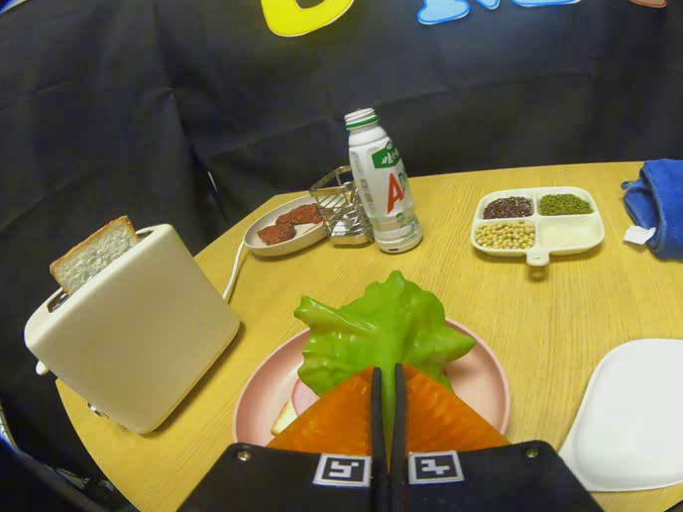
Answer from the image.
[request] Which one is farther, camera-wise: the spot at (602, 137) or the leafy greens located at (382, 329)? Reply in plain English.
[reply] Looks like the spot at (602, 137).
[request] How far is the pink plate located at (483, 380) from where the picture was taken? Reply in plain English.
[reply] That's 19 centimetres.
[request] Can you tell me whether the spot at (239, 439) or the spot at (567, 50) is closer to the camera? Reply in plain English.
[reply] Should be the spot at (239, 439).
[request] Give me the range from the camera to the spot at (505, 208). Reply in plain English.
[reply] About 38 centimetres from the camera.
[request] More than 4 centimetres between the camera and the spot at (462, 444)? Return a boolean.
[reply] True
